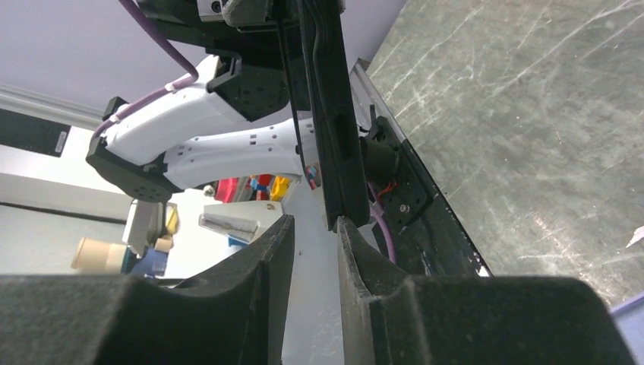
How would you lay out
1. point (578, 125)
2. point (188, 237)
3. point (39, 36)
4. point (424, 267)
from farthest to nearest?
point (188, 237) → point (39, 36) → point (424, 267) → point (578, 125)

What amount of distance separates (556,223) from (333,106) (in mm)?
240

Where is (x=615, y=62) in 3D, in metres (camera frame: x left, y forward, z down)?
(-0.234, 0.266, -0.096)

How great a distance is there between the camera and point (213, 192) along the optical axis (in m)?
1.36

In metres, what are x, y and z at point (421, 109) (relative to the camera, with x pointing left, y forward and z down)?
(-0.134, 0.470, -0.103)

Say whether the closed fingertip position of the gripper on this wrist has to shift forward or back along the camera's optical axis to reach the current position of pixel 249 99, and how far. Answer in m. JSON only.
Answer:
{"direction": "forward", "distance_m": 0.164}

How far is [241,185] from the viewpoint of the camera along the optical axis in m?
1.33

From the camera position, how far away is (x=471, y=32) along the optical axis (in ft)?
1.37

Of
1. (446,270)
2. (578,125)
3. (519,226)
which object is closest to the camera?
(578,125)

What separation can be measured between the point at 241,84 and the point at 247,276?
0.823ft

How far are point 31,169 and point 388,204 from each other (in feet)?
10.83

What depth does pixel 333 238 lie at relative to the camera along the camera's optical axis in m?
0.60

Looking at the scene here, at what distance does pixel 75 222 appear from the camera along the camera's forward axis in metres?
2.81

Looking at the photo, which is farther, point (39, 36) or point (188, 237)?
point (188, 237)

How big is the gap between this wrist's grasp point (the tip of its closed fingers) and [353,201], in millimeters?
20

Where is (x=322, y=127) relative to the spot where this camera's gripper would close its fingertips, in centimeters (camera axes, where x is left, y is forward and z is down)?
(-0.3, 0.1, -4.3)

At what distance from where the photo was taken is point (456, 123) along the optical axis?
404 millimetres

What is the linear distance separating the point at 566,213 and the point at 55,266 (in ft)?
10.61

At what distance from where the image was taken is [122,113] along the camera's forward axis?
1.255ft

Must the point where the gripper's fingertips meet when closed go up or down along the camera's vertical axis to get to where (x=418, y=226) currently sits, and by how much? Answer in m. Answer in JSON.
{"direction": "down", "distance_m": 0.039}

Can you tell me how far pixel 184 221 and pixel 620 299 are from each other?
3.08 meters

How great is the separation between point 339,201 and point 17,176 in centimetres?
343.7

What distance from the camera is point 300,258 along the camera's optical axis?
0.71 metres

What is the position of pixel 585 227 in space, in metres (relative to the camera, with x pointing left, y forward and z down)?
(-0.203, 0.257, 0.037)

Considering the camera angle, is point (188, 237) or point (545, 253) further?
point (188, 237)

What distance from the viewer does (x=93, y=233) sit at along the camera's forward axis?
9.180ft

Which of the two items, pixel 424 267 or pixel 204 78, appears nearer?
pixel 204 78
